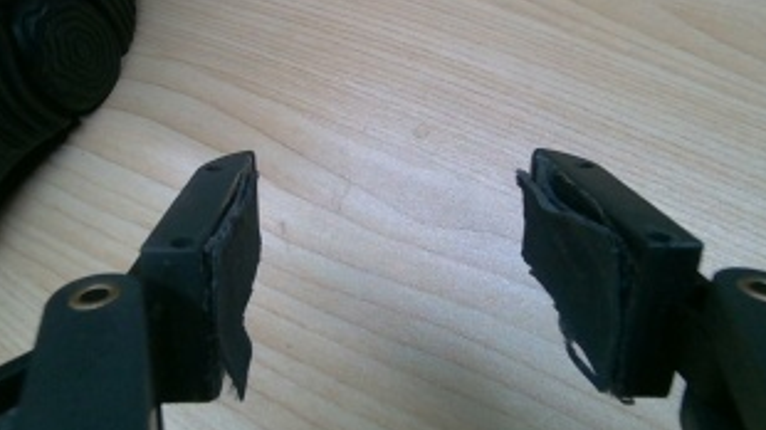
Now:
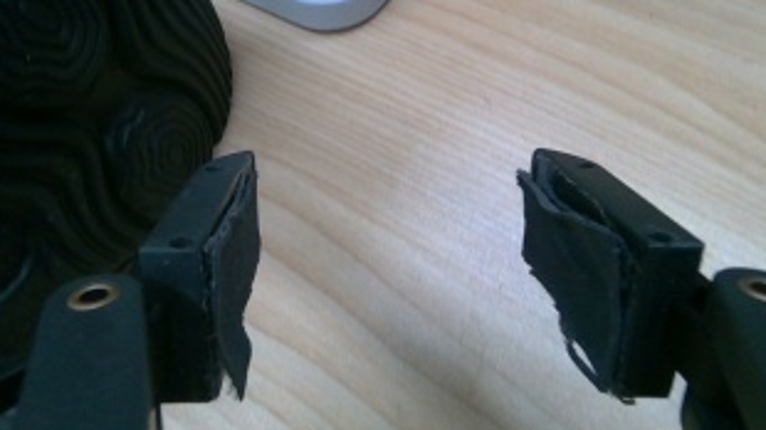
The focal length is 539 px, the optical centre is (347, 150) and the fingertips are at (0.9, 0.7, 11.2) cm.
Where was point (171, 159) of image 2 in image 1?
[78, 53]
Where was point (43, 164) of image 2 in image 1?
out of view
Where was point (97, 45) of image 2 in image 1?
out of view
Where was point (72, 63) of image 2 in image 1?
out of view
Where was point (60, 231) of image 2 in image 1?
out of view
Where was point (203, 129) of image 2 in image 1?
[109, 34]
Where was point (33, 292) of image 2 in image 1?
out of view
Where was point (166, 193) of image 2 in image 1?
[73, 81]
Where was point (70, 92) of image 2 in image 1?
out of view
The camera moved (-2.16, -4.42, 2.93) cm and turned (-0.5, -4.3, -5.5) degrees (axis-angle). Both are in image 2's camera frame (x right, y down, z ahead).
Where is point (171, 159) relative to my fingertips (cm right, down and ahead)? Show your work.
Same point in image 1: (78, 53)
Lens distortion: small
Corrected for the turn = (78, 53) rotated by (0.5, 4.3, 5.5) degrees = (137, 29)
Parallax in y = 29 - 159 = -130 px
Pixels from centre = 29 - 150 = -121 px
Depth = (focal length * move down - pixels from centre * move ahead) / parallax = (539 * (-4.42) - (-121) * 2.93) / (-130) = (-2382.38 - (-354.53)) / (-130) = -2027.85 / (-130) = 15.6 cm
Right of the camera = (x - centre x) * depth / focal length = (171 - 347) * 15.6 / 539 = -5.1 cm
Down from the camera = (y - centre y) * depth / focal length = (159 - 150) * 15.6 / 539 = 0.3 cm
From the fingertips = (right, down, depth) - fingertips = (-5.1, 0.3, 15.6) - (0.9, 0.7, 11.2) = (-6.0, -0.4, 4.4) cm
If I closed now, would that point be between the fingertips? no
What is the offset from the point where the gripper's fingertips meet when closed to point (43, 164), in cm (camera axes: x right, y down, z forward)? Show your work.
Same point in image 1: out of view, so can't triangulate
Depth by eye ≈ 12.0 cm
Right of the camera = (x - centre x) * depth / focal length = (43 - 347) * 12.0 / 539 = -6.8 cm
Down from the camera = (y - centre y) * depth / focal length = (164 - 150) * 12.0 / 539 = 0.3 cm
From the fingertips = (right, down, depth) - fingertips = (-6.8, 0.3, 12.0) - (0.9, 0.7, 11.2) = (-7.7, -0.4, 0.8) cm
If I closed now, would that point be between the fingertips? no
